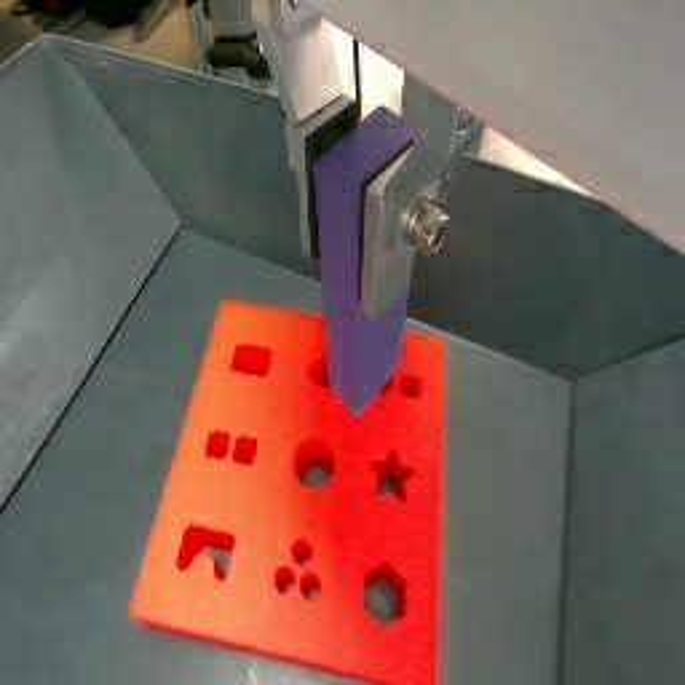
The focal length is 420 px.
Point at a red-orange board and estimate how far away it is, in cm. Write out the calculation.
Location: (290, 525)
Edge pixels: (172, 467), (441, 516)
Size in the image = sqrt((441 - 172)^2 + (516 - 467)^2) = 273 px
True size: about 22.7 cm
Distance from the camera = focal length * true size / size in the image = 420 * 22.7 / 273 = 34.9 cm
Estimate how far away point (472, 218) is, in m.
0.41
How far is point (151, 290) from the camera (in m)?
0.50
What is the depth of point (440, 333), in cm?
47.9
